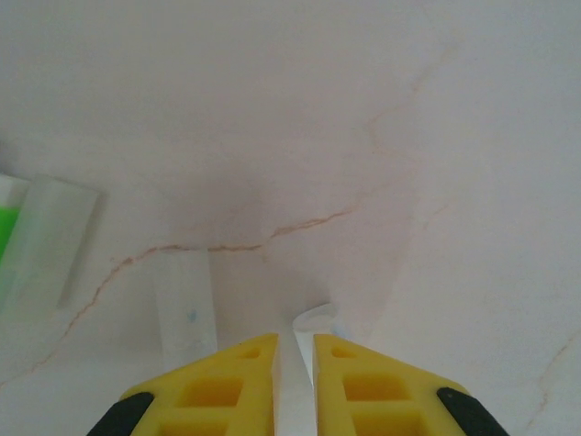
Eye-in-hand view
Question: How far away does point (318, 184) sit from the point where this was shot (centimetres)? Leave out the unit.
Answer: 11.5

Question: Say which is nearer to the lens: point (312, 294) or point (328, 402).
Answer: point (328, 402)

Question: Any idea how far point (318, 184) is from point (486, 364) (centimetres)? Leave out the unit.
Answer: 9.1

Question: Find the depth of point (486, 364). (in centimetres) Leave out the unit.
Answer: 13.1

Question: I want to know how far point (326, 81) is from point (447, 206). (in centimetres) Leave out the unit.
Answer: 6.0

